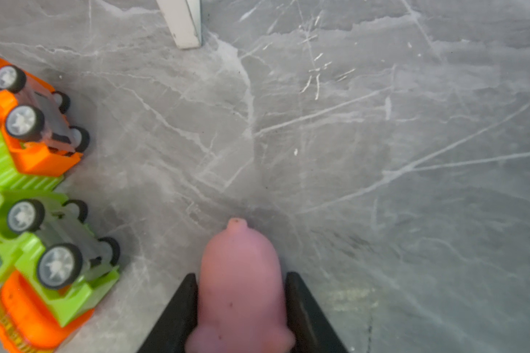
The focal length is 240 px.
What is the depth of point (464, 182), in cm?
10.8
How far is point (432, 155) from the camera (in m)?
0.11
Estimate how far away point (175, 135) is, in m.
0.12
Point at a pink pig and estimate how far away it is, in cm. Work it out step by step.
Pixel: (241, 336)
Edges: (199, 288), (284, 305)
Apparent span = √((284 − 199)² + (305 − 288)²) = 87 px
Physical span ≈ 2.9 cm
Depth = focal length × physical span ÷ apparent span = 240 × 2.9 ÷ 87 = 8.0 cm
